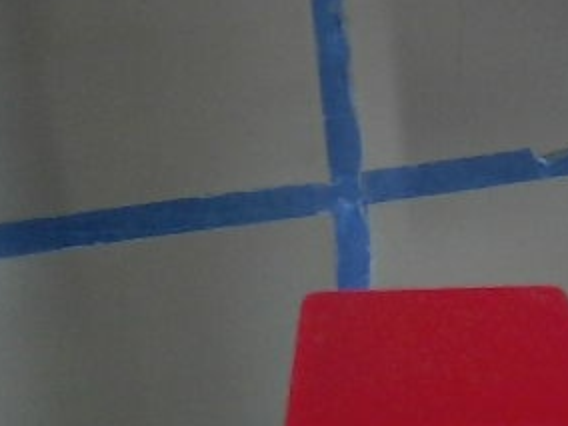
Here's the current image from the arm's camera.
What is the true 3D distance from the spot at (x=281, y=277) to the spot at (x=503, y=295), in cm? I get 10.4 centimeters.
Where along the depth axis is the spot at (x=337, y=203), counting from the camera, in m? The spot at (x=337, y=203) sits about 0.264 meters away.
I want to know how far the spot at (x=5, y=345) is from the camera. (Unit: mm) Roughly 272 millimeters.
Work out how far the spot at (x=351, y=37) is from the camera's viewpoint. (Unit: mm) 251 millimeters or so.
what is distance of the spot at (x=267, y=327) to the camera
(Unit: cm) Around 27.5 centimeters.
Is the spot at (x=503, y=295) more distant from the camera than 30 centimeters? no
